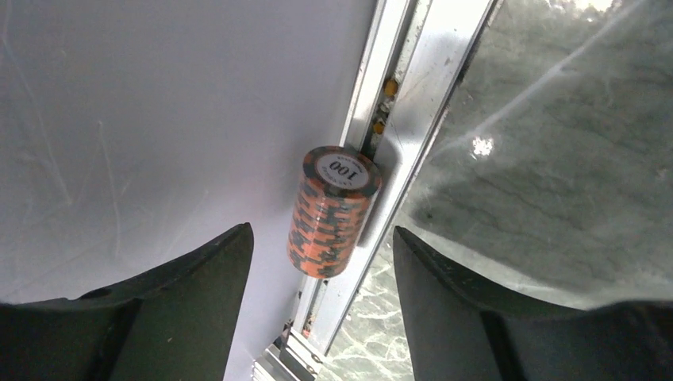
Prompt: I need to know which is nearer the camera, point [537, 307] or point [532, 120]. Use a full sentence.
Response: Looking at point [537, 307] and point [532, 120], the camera sits closer to point [537, 307].

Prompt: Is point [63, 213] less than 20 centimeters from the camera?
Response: Yep

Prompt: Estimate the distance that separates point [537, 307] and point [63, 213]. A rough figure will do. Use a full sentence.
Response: The actual distance between point [537, 307] and point [63, 213] is close to 12 centimeters.

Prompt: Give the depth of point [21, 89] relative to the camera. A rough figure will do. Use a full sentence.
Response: Relative to the camera, point [21, 89] sits at a depth of 7 centimeters.

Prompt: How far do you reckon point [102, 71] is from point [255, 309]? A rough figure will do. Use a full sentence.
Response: As the crow flies, point [102, 71] to point [255, 309] is 24 centimeters.

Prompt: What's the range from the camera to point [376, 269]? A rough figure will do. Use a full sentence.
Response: The distance from the camera to point [376, 269] is 19 centimeters.

